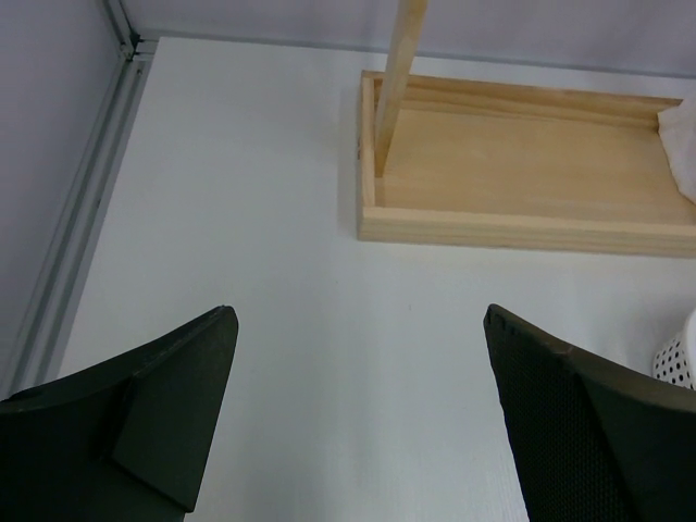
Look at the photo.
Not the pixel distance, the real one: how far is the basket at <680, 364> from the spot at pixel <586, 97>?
37.9 cm
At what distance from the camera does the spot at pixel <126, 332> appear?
42.7 cm
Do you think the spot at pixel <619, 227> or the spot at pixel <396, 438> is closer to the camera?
the spot at pixel <396, 438>
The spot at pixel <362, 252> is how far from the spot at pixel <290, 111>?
24.0 cm
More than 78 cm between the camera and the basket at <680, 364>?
no
